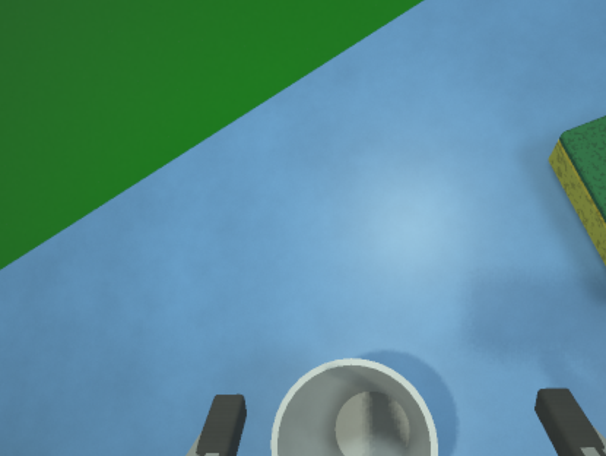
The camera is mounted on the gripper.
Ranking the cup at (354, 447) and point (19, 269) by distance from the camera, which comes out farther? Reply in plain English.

Point (19, 269) is more distant.

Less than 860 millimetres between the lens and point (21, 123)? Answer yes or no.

no

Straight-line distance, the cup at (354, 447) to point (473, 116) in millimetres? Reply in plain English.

That's roughly 243 millimetres.

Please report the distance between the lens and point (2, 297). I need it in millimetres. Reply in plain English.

387 millimetres.

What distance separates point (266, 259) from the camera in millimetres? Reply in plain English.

It's about 343 millimetres away.

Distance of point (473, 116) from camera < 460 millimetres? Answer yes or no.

yes

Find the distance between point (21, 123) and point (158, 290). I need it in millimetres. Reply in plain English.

I'd say 1501 millimetres.

